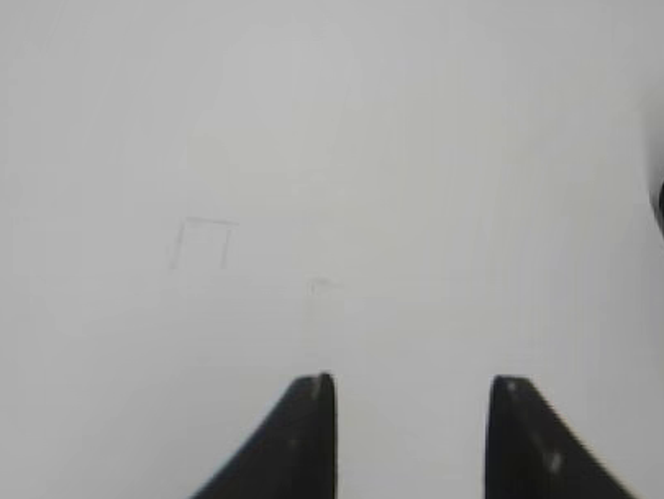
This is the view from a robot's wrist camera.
<question>Which has the larger depth value, the surface at 243,79 or the surface at 458,268?</question>
<answer>the surface at 243,79</answer>
<question>If you stretched a string from the surface at 220,119 straight to the surface at 127,163, how long would it be?</question>
<answer>61 mm</answer>
<question>Please tell me the depth of the surface at 109,187 as seen from the camera.</question>
<answer>426 mm</answer>
<question>Is the surface at 220,119 more distant from the camera than 800 mm? Answer yes or no.</question>
<answer>no</answer>
